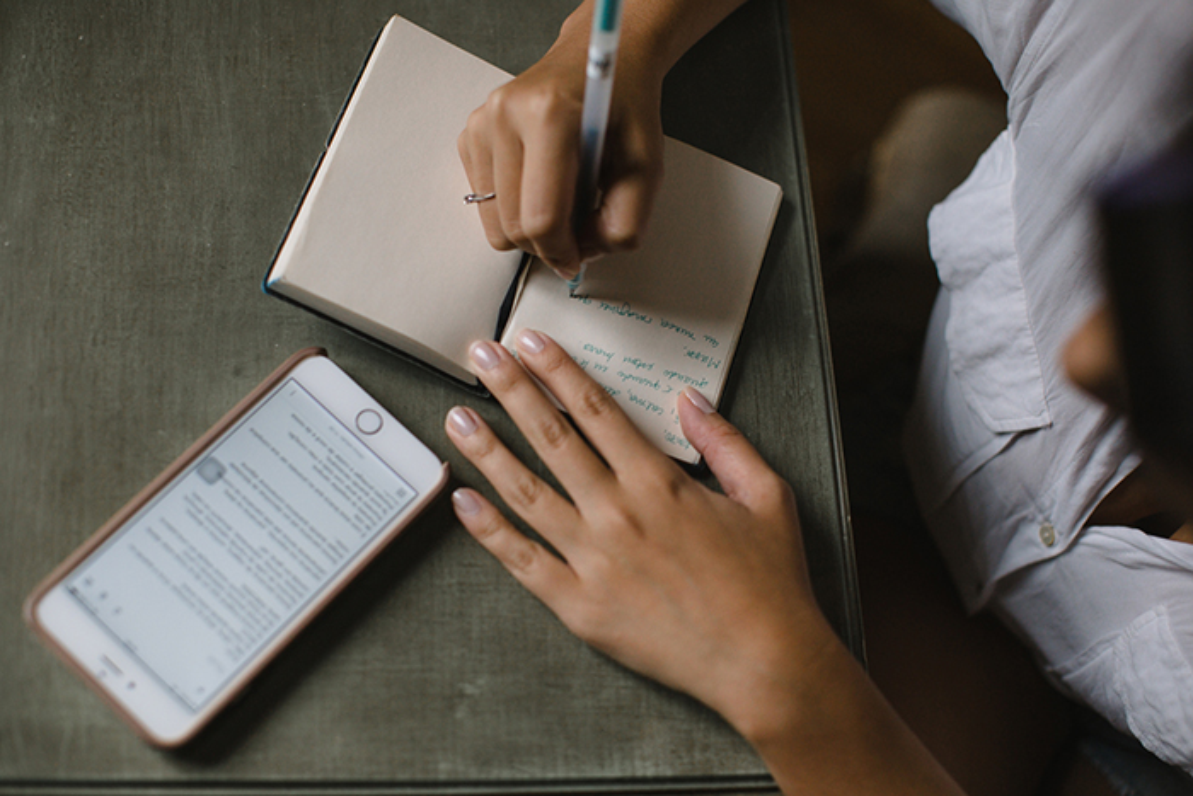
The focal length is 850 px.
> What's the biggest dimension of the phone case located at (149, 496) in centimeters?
Approximately 14.4 cm.
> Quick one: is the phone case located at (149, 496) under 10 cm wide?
Yes.
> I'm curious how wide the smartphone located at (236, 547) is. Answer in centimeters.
Approximately 6.9 cm.
